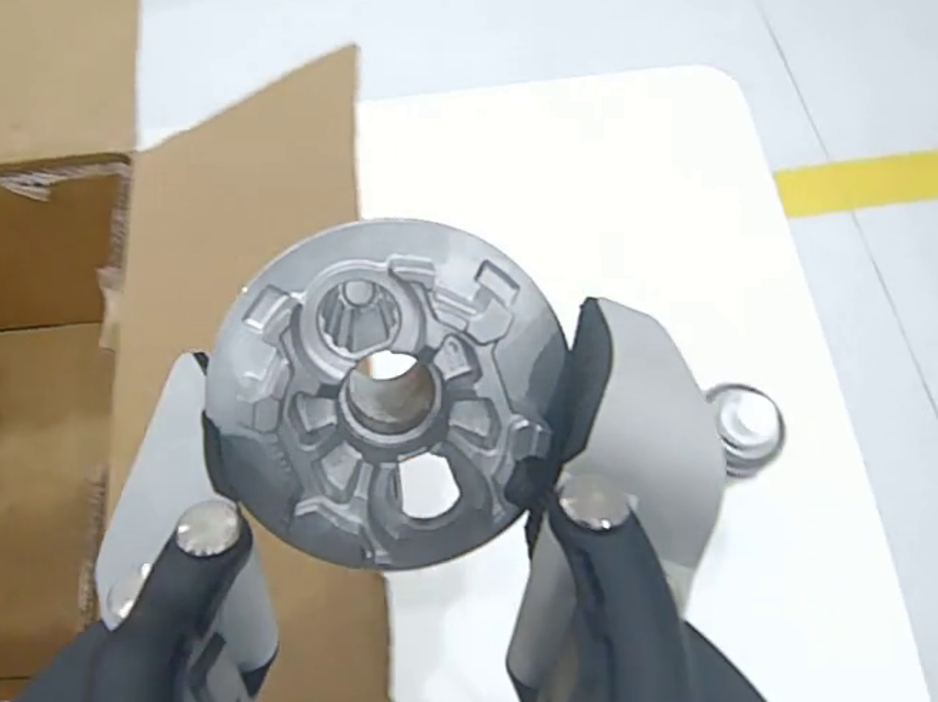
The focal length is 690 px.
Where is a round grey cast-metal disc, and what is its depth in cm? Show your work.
Location: (317, 435)
Endpoints: (355, 565), (408, 221)
Apparent span = √((408 - 355)² + (565 - 221)²) = 348 px
Physical span ≈ 5.4 cm
Distance from the camera = focal length · physical span / apparent span = 690 · 5.4 / 348 = 10.7 cm
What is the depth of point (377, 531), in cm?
10.6
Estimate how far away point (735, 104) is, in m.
0.484
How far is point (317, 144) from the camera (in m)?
0.251
